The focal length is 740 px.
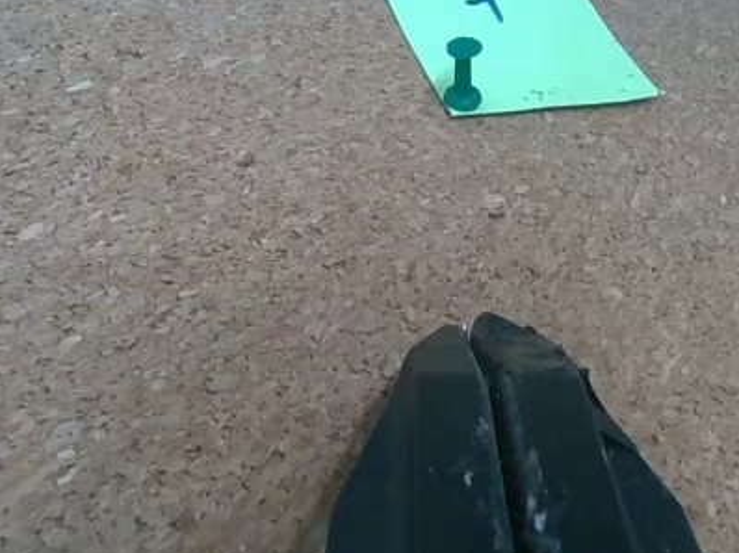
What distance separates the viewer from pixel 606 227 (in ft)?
0.420

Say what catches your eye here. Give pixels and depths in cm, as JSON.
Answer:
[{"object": "dark green pushpin", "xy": [463, 77], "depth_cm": 14.3}]

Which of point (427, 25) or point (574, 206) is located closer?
point (574, 206)

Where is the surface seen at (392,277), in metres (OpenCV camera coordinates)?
(0.004, 0.000, 0.114)

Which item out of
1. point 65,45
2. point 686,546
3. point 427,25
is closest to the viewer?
point 686,546

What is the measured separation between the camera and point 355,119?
0.452ft

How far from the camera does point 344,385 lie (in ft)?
0.330

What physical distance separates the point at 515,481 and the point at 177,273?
0.064m

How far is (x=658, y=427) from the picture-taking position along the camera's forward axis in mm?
102

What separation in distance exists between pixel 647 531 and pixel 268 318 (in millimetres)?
61

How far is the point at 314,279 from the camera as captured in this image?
0.112 m

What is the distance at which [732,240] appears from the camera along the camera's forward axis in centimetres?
13.0

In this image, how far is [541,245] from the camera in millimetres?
123

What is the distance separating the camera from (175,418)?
0.095 meters

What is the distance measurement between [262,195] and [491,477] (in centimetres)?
7.1

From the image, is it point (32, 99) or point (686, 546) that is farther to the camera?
point (32, 99)

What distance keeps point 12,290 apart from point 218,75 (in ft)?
0.191

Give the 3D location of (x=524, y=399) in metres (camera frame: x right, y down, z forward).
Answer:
(0.016, 0.013, 0.074)
